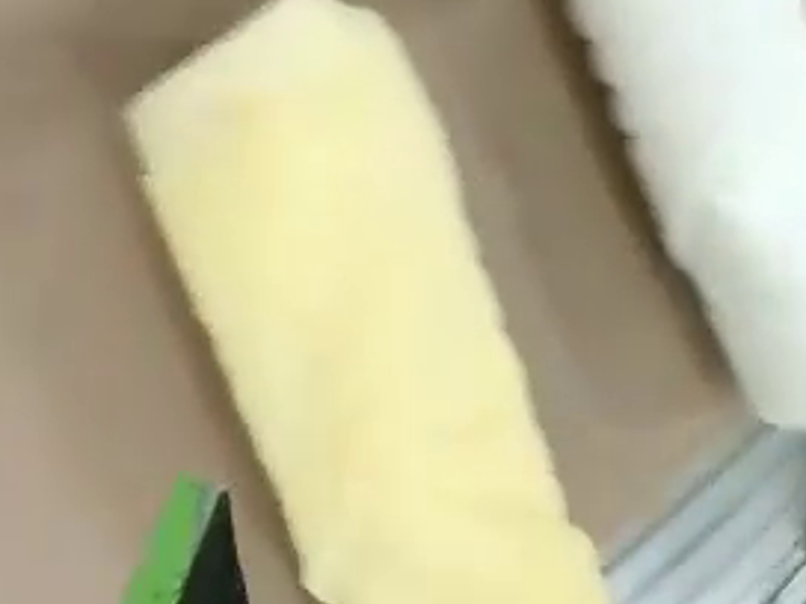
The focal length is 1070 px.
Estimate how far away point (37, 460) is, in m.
0.279
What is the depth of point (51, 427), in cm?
28.3
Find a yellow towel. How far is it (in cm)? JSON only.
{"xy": [360, 336], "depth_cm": 27.5}
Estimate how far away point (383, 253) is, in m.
0.276
